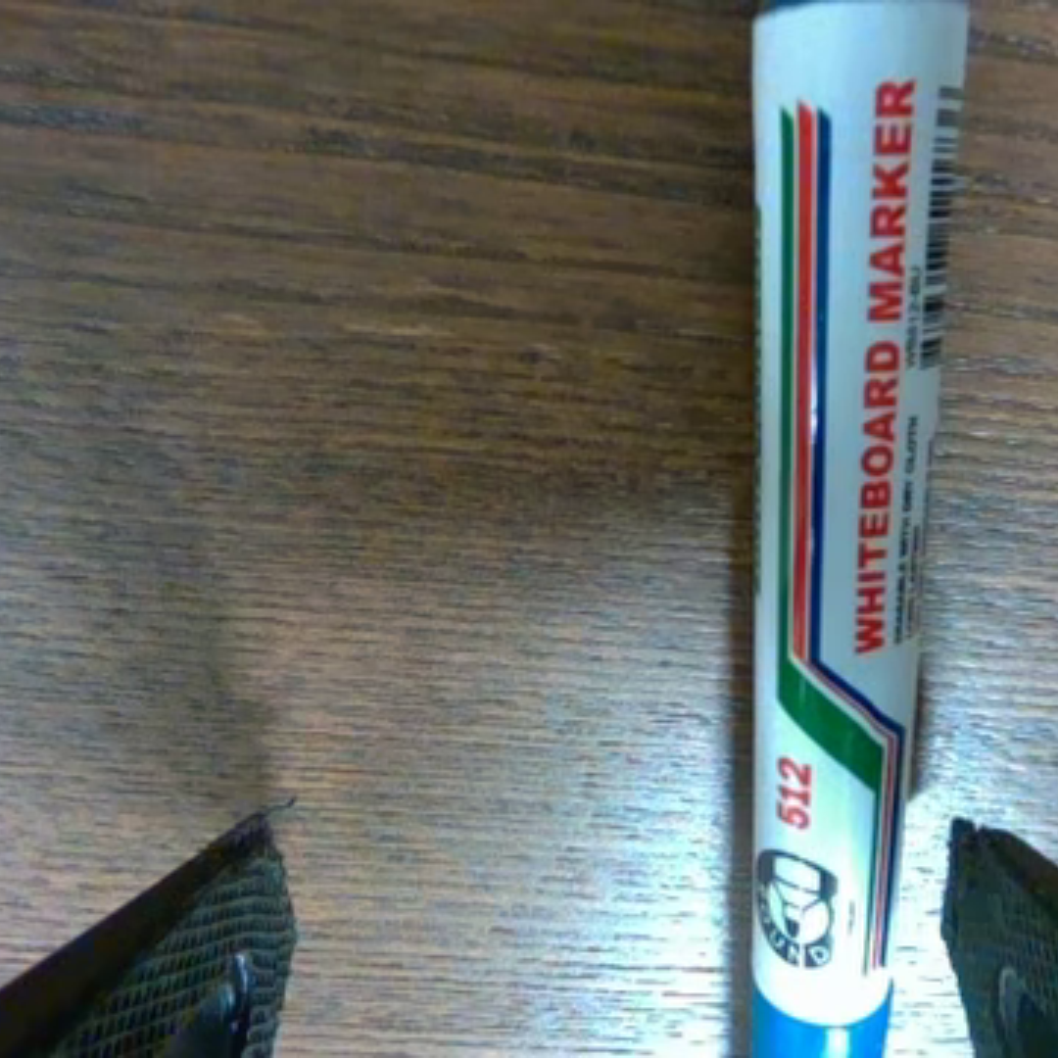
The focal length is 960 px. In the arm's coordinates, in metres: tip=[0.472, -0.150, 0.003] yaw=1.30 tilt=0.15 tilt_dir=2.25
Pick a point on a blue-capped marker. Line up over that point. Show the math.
Blue-capped marker: at (859, 60)
Where the gripper would land: (616, 812)
Error right in the picture ≈ 0.016 m
Error up in the picture ≈ 0.074 m
Picture right, in the arm's axes = (cos(yaw), sin(yaw)) = (cos(1.30), sin(1.30)) = (0.267, 0.964)
Picture up, in the arm's axes = (-sin(yaw), cos(yaw)) = (-0.964, 0.267)
Move = error right × picture right + error up × picture up = 0.016 × (0.267, 0.964) + 0.074 × (-0.964, 0.267) = (-0.067, 0.035) m
New position = tip + move = (0.472, -0.150) + (-0.067, 0.035) = (0.405, -0.115) m
Length of the move = √((-0.067)² + 0.035²) = 0.076 m
Lined up before moving (within 0.02 m)? 0.076 ≥ 0.02, so no
